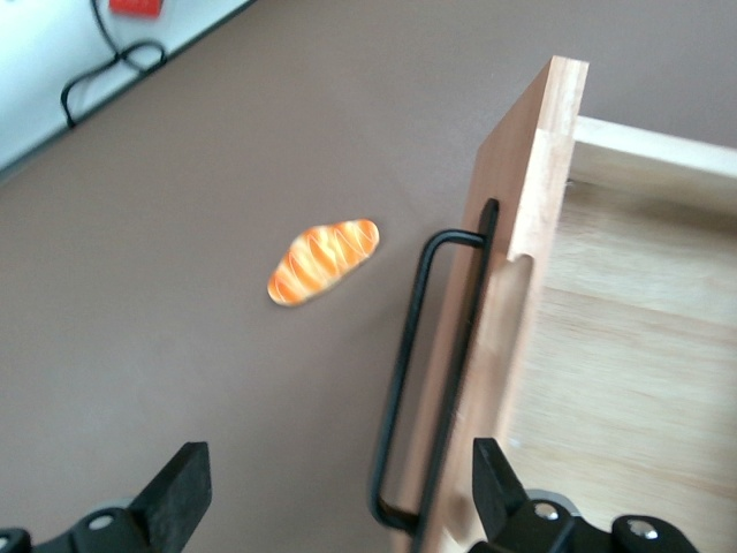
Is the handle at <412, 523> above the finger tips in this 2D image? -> No.
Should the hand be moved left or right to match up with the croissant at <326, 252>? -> Hmm, left.
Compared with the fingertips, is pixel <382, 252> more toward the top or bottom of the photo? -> Pixel <382, 252> is nearer the top of the photo than the fingertips.
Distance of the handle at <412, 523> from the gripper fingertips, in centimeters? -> My estimate: 9.9 centimeters.
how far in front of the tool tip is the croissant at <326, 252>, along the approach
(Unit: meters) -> 0.293 meters.
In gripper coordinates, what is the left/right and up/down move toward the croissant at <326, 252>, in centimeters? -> You'd move 3.1 centimeters to the left and 3.4 centimeters up.
